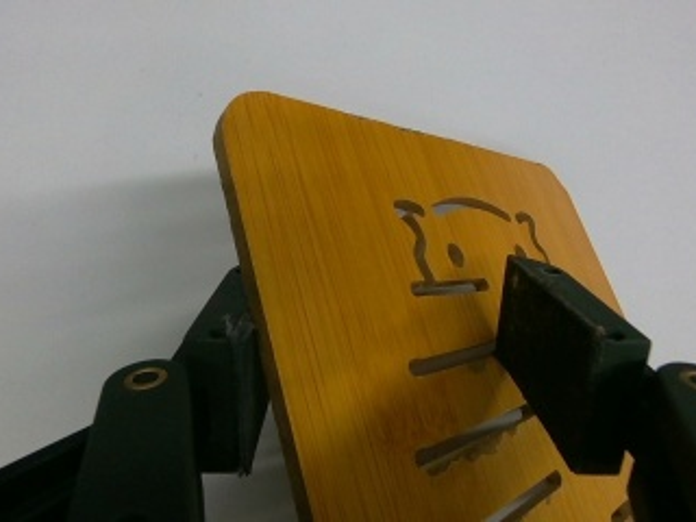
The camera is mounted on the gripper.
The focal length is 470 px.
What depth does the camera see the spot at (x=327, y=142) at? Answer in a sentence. The range from the camera to the spot at (x=327, y=142) is 9.3 centimeters.
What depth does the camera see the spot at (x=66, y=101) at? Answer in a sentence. The range from the camera to the spot at (x=66, y=101) is 16.2 centimeters.
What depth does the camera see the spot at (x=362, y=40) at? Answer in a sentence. The range from the camera to the spot at (x=362, y=40) is 19.0 centimeters.
